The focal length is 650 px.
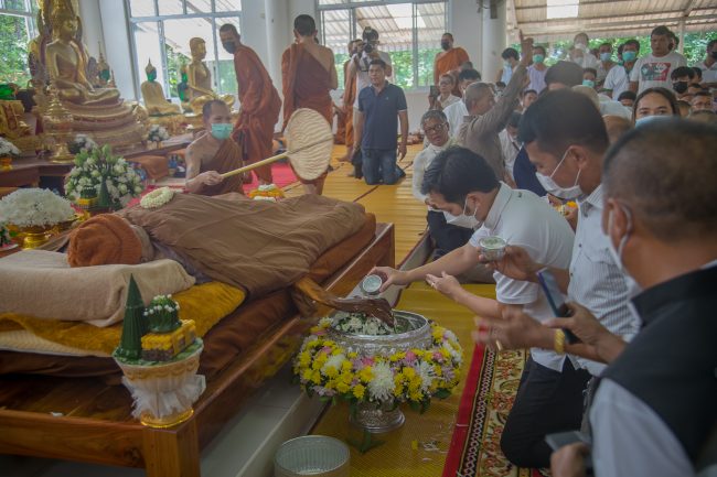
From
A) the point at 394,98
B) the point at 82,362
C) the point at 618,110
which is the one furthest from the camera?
the point at 394,98

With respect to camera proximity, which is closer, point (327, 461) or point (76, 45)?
point (327, 461)

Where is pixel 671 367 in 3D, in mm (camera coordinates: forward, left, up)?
(818, -396, -163)

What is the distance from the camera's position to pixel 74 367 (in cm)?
199

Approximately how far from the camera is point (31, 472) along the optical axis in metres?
2.05

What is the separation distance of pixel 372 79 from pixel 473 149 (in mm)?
2807

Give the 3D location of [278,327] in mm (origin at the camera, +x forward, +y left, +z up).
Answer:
(2535, 313, -350)

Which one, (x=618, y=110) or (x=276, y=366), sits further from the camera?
(x=618, y=110)

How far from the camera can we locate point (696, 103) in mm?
4918

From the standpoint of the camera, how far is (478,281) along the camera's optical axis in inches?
158

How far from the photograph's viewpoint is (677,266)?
3.00 ft

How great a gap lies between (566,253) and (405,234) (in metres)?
2.85

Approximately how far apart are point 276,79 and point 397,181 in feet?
16.5

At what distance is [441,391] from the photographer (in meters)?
2.37

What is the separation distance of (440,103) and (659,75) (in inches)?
90.9

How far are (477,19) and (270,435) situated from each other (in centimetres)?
1096

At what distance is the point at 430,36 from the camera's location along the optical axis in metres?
12.5

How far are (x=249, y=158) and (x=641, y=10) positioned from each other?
455 inches

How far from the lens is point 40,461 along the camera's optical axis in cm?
212

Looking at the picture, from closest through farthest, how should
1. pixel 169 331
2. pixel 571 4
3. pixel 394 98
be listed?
pixel 169 331, pixel 394 98, pixel 571 4

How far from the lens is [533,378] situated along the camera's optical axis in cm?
213

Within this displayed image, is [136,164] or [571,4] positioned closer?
[136,164]

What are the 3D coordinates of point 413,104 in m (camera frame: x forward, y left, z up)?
(12.75, -1.08, 2.65)
